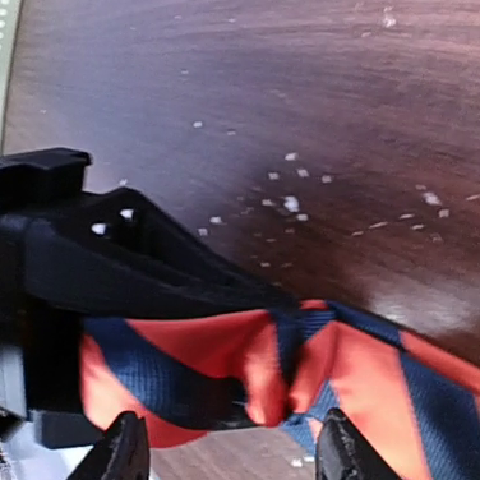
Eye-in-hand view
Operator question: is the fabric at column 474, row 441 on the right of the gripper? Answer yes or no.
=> yes
